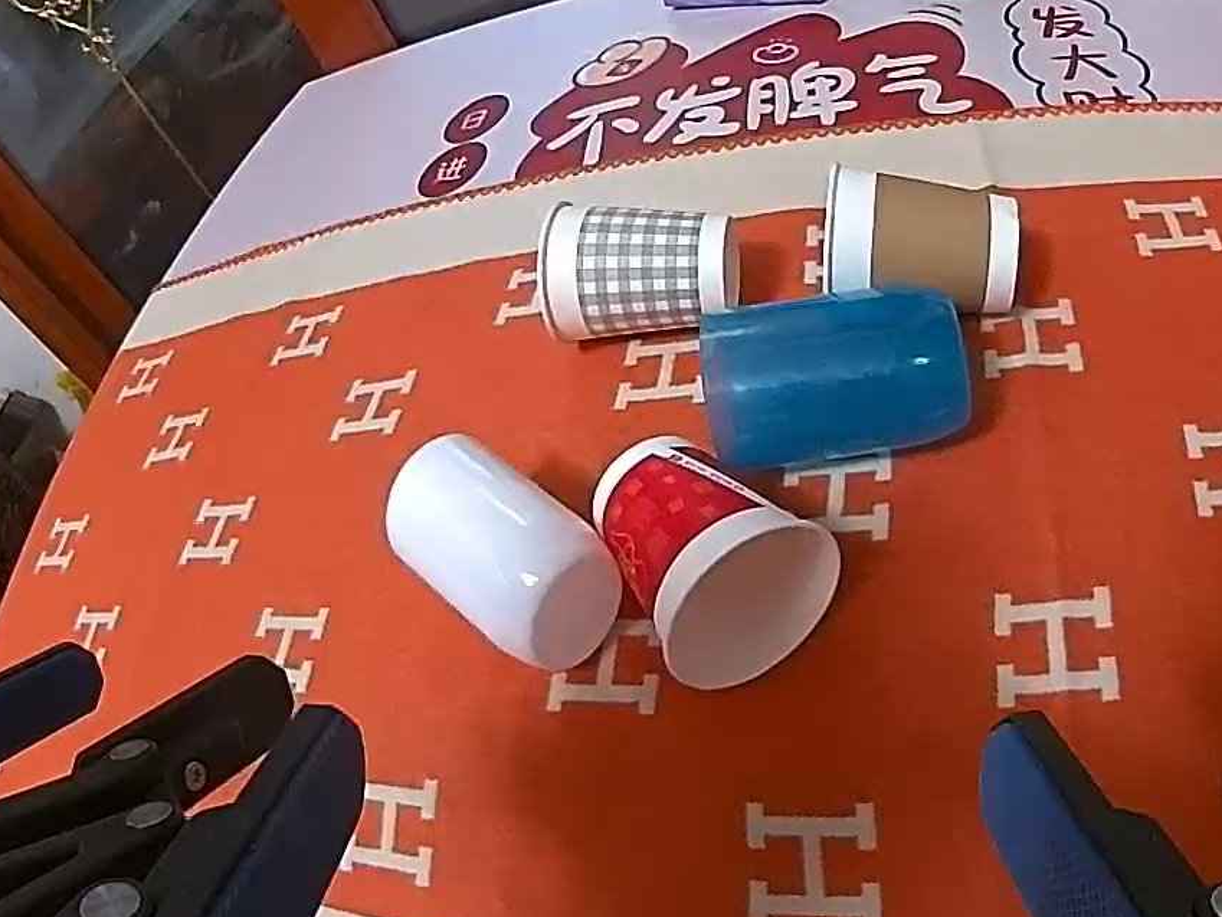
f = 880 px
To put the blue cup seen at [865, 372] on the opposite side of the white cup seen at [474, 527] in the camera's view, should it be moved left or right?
left

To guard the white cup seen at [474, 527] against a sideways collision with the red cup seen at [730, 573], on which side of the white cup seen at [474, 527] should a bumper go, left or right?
right

